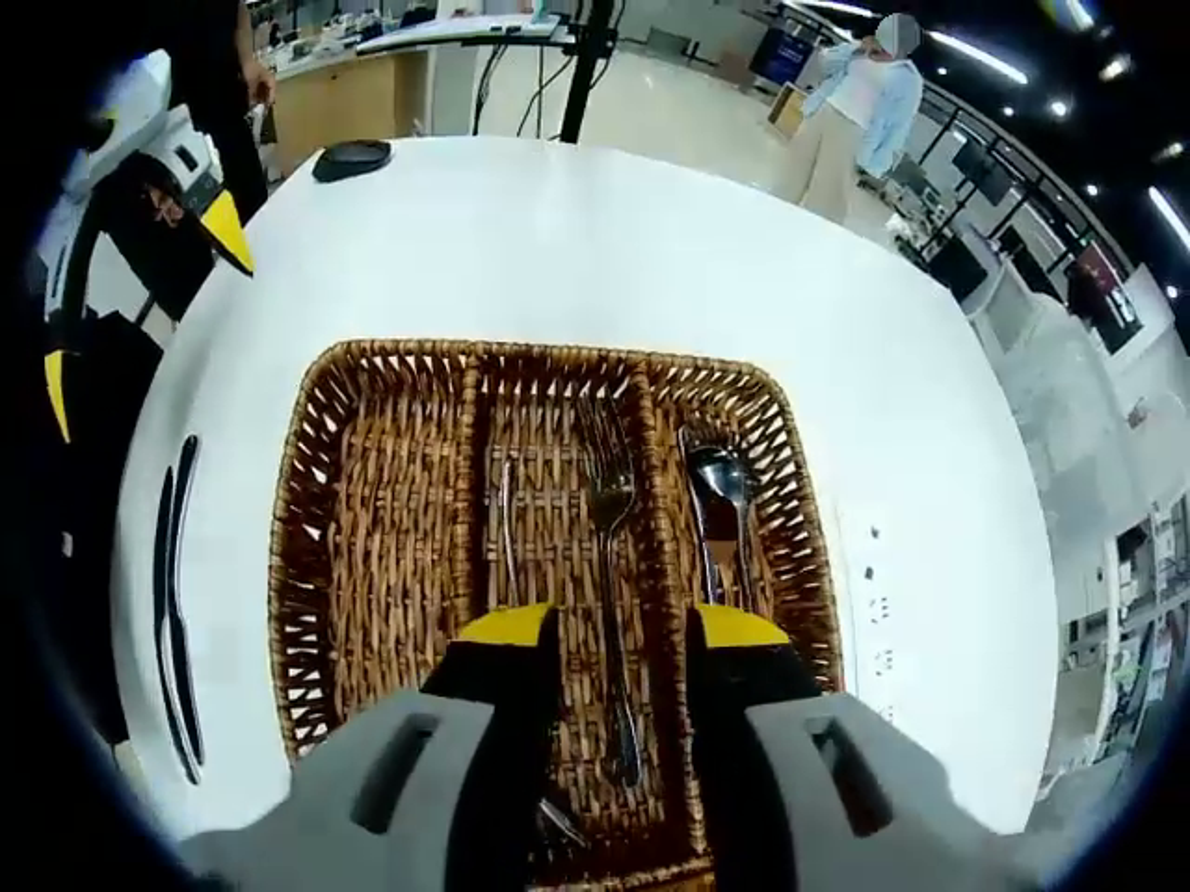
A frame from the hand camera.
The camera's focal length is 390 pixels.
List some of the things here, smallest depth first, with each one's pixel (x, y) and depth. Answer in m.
brown wicker basket: [385, 543], 0.165 m
silver fork: [607, 458], 0.206 m
silver spoon: [720, 469], 0.217 m
black computer mouse: [352, 158], 0.275 m

